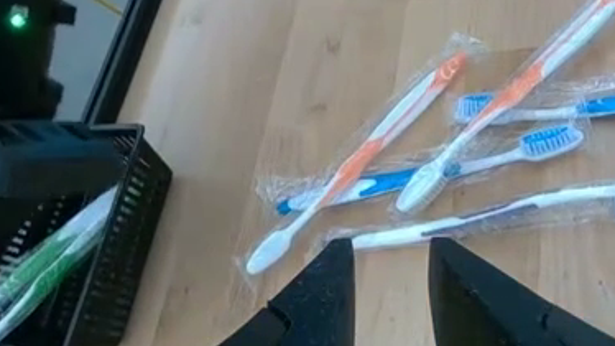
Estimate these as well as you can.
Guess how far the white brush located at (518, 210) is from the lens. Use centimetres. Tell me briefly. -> Roughly 27.8 centimeters from the viewpoint.
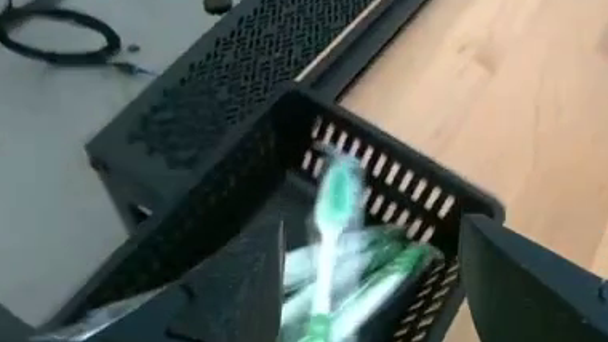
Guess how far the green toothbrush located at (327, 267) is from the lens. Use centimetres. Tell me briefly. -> Roughly 19.6 centimeters from the viewpoint.
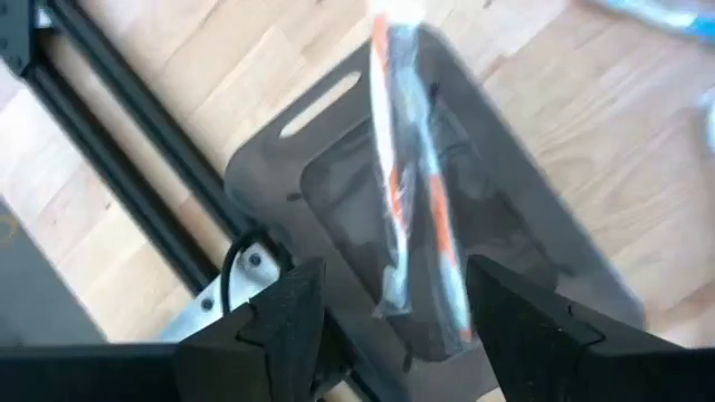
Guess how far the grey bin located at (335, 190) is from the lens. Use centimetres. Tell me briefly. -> Roughly 26.9 centimeters from the viewpoint.
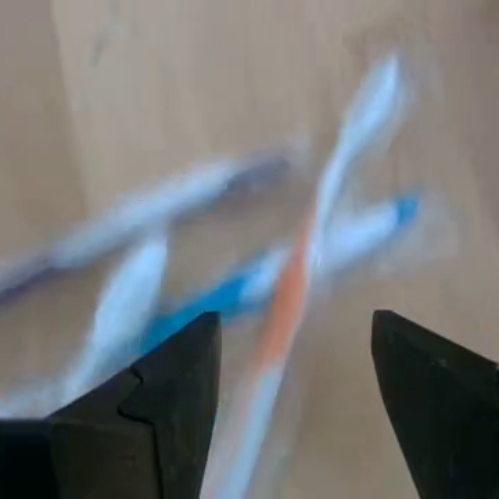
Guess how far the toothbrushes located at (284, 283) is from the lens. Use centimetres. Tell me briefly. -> Roughly 15.0 centimeters from the viewpoint.
